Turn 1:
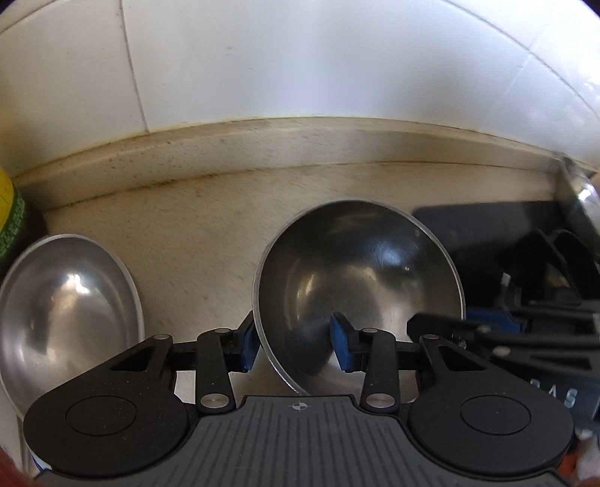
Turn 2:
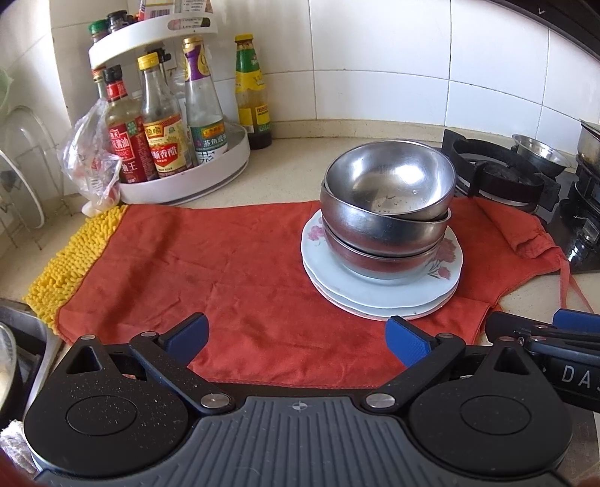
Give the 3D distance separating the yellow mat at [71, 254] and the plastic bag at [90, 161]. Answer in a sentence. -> The segment joining the yellow mat at [71, 254] and the plastic bag at [90, 161] has a length of 15.2 cm.
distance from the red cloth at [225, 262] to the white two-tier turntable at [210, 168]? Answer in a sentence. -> The red cloth at [225, 262] and the white two-tier turntable at [210, 168] are 19.4 cm apart.
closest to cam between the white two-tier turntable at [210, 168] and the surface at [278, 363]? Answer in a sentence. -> Measured from the camera, the closer of the white two-tier turntable at [210, 168] and the surface at [278, 363] is the surface at [278, 363].
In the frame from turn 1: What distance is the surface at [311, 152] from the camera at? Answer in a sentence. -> The distance from the camera to the surface at [311, 152] is 21.3 cm.
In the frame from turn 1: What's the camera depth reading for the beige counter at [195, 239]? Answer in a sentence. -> Looking through the camera, the beige counter at [195, 239] is about 18.0 cm away.
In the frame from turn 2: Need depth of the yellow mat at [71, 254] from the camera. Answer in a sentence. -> The yellow mat at [71, 254] has a depth from the camera of 34.4 cm.
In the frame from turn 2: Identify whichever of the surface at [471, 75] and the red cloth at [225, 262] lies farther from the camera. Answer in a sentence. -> Comparing the surface at [471, 75] with the red cloth at [225, 262], the object at greater depth is the surface at [471, 75].
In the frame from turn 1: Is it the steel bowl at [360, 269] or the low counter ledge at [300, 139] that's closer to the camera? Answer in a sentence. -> From the camera's viewpoint, the closer of the steel bowl at [360, 269] and the low counter ledge at [300, 139] is the steel bowl.
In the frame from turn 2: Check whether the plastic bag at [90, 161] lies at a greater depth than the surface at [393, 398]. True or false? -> true
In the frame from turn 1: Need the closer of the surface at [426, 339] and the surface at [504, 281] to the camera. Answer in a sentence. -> Between the surface at [426, 339] and the surface at [504, 281], the one more in the foreground is the surface at [426, 339].
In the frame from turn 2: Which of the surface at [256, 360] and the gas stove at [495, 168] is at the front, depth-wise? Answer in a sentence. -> Comparing the surface at [256, 360] and the gas stove at [495, 168], the smaller distance from the camera belongs to the surface at [256, 360].
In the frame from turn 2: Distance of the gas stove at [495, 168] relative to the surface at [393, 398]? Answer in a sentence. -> In the real scene, the surface at [393, 398] and the gas stove at [495, 168] are separated by 54.4 cm, point to point.
